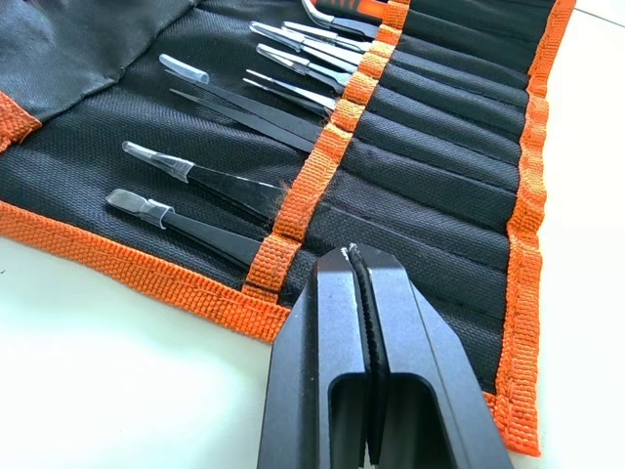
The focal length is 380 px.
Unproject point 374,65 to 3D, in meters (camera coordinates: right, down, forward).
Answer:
(0.024, -0.064, 0.146)

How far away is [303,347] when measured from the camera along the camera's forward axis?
0.06m

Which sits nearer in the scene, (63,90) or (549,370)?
(549,370)

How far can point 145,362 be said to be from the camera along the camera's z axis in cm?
8.8

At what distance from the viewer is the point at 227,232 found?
100 millimetres

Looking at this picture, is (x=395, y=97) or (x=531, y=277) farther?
(x=395, y=97)

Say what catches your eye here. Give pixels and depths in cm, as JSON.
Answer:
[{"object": "tweezers", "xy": [210, 186], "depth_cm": 11.8}]

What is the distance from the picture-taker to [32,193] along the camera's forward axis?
0.10 metres

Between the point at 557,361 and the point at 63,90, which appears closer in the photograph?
the point at 557,361

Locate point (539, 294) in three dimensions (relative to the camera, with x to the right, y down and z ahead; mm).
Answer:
(63, 17, 106)

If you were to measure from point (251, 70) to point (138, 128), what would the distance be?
0.04 m

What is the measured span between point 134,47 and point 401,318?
0.427ft

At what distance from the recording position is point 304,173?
11.0 cm

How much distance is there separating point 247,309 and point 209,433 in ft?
0.09

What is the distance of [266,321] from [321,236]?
0.03 meters

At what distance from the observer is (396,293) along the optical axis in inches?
2.71

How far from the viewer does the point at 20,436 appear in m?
0.08

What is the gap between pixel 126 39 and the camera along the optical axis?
0.437 ft
